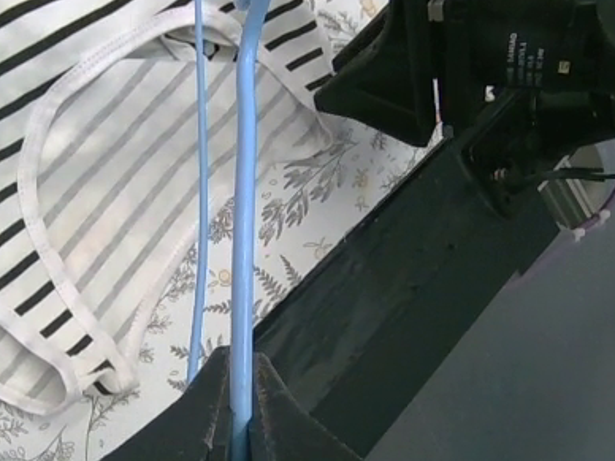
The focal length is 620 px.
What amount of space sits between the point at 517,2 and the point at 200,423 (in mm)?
274

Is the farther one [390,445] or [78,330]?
[390,445]

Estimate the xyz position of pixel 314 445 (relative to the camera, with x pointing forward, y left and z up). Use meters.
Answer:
(0.084, -0.001, -0.030)

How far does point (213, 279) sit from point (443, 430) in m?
0.217

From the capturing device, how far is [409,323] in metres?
0.461

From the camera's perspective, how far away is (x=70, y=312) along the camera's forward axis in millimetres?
328

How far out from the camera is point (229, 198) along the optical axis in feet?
1.299

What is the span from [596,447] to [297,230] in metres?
0.350

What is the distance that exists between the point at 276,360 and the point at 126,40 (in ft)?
0.697

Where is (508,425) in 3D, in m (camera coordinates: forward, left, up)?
(0.502, -0.160, -0.156)

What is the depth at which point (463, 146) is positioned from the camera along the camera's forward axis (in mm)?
510

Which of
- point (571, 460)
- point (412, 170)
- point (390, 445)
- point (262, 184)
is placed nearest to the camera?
point (262, 184)

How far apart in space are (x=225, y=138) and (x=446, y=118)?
0.129 m

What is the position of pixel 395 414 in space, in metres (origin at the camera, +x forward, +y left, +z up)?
(0.445, -0.063, -0.132)

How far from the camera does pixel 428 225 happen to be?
1.582ft

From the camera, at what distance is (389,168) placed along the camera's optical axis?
1.537 ft

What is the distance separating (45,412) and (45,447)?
0.069ft

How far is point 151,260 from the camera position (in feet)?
1.194

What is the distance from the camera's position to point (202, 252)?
0.377 m

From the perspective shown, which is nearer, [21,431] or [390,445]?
[21,431]

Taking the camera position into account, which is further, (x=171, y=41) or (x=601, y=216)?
(x=601, y=216)

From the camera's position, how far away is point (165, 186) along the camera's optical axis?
37.4cm

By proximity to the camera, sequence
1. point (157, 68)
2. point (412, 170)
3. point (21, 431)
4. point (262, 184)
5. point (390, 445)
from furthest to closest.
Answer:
1. point (412, 170)
2. point (390, 445)
3. point (262, 184)
4. point (157, 68)
5. point (21, 431)
